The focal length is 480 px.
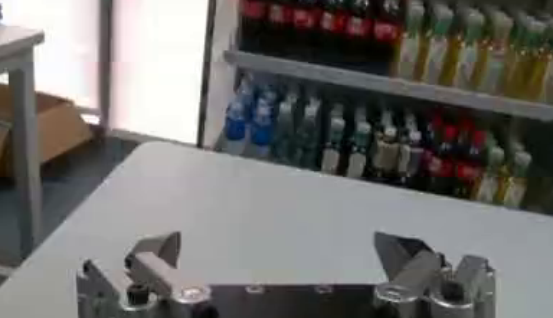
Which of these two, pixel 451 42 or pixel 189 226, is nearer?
pixel 189 226

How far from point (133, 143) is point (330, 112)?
115.5cm

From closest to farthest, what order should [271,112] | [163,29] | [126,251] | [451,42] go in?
1. [126,251]
2. [451,42]
3. [271,112]
4. [163,29]

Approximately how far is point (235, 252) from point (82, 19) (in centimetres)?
190.9

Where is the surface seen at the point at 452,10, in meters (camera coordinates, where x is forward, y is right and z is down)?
(1.265, 0.469, -0.397)

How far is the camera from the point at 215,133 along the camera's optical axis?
1417 mm

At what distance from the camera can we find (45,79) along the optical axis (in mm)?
2134

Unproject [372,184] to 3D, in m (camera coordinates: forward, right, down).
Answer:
(0.555, 0.109, 0.029)

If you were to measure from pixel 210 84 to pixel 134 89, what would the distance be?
90.9cm

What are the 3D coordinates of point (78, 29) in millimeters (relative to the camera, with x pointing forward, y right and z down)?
(2017, -877, -572)

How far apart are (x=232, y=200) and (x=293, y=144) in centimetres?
89.8

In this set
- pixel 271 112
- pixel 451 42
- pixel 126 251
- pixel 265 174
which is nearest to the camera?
pixel 126 251

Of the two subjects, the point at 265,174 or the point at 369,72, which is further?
the point at 369,72

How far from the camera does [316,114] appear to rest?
4.376 ft

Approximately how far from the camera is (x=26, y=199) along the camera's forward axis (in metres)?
1.12

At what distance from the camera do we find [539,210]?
1.30 meters

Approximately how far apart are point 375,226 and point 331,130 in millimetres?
880

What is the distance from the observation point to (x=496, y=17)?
1.21m

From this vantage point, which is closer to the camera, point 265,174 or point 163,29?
point 265,174

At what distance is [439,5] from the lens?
1243 mm

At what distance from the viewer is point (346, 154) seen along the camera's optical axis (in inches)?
54.69

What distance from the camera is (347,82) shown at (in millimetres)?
1266

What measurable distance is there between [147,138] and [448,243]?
6.173 ft
